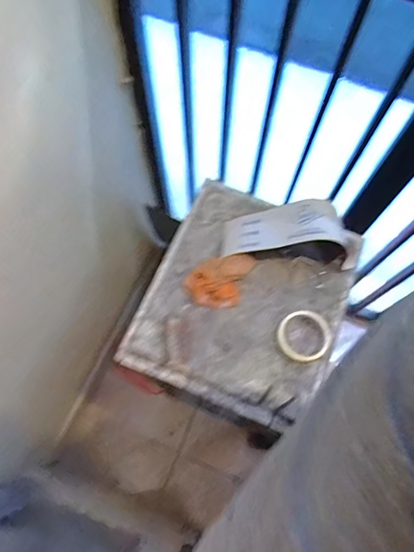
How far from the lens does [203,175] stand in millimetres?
1138

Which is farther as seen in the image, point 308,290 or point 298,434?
point 308,290

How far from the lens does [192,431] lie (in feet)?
4.944

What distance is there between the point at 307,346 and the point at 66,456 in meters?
1.083

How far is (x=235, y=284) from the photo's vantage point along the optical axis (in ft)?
2.596

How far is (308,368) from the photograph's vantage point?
0.751m

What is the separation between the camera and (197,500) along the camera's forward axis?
56.17 inches

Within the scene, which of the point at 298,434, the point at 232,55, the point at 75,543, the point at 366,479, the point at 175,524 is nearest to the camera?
the point at 366,479

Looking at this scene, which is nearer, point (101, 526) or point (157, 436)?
point (101, 526)

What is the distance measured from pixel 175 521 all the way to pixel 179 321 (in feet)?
3.442

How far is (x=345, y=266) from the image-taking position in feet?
2.704

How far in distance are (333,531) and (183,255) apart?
711mm

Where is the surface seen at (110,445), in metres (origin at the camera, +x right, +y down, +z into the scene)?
(-0.363, 0.642, 1.475)

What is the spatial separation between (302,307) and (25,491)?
0.944m

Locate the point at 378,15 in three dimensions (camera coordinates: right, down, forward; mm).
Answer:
(295, -448, 666)

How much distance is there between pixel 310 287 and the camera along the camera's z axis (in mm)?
811

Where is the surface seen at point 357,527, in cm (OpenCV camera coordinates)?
(5.5, 9.1, 13.9)

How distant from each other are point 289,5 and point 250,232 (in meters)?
0.389

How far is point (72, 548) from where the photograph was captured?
3.360 feet

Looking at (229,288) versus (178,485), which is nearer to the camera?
(229,288)

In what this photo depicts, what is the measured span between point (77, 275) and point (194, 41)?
0.619 metres

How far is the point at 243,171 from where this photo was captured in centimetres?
106.0

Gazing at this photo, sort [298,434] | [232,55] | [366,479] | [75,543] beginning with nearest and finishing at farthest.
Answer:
[366,479] → [298,434] → [232,55] → [75,543]
